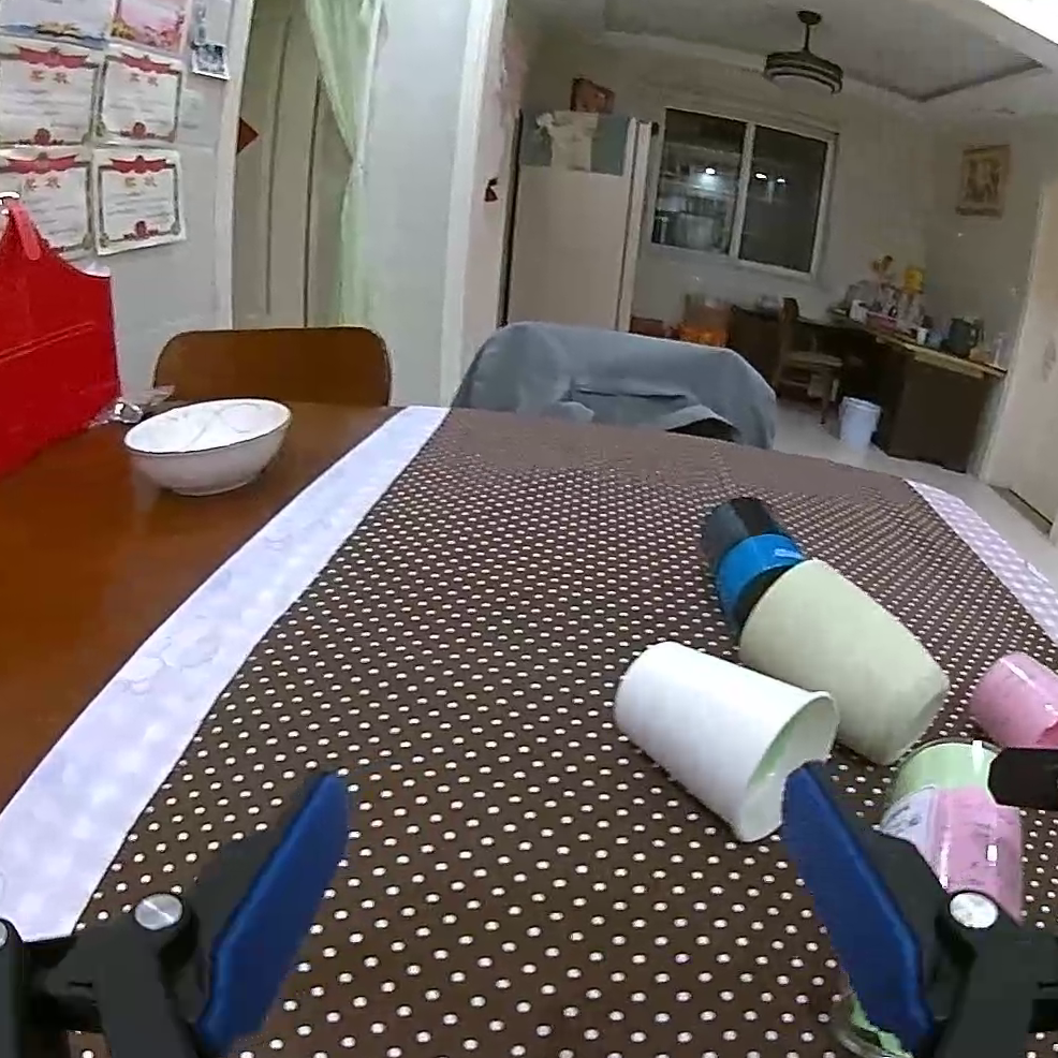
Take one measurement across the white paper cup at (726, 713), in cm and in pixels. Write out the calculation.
Real size: about 6.0 cm
Edge pixels: (677, 783), (756, 672)
Size in pixels = sqrt((756 - 677)^2 + (783 - 672)^2) = 136 px
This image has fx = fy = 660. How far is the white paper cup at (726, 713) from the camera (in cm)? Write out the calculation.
Depth = focal length * real size / size in pixels = 660 * 6.0 / 136 = 29.1 cm
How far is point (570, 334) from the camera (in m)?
1.017
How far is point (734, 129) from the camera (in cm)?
395.9
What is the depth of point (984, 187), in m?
3.228
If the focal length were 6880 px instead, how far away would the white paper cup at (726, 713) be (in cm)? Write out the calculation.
Depth = focal length * real size / size in pixels = 6880 * 6.0 / 136 = 303.5 cm
